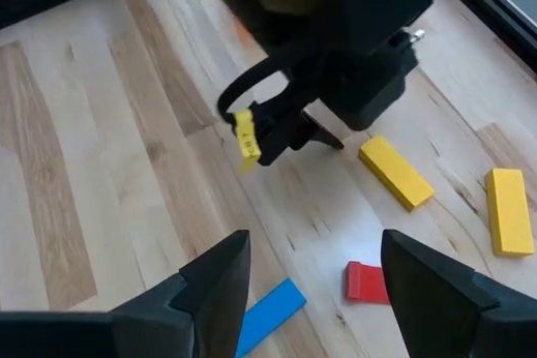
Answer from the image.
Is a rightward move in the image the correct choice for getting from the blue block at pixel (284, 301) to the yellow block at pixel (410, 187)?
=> yes
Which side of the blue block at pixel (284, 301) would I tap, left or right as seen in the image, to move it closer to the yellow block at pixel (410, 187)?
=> left
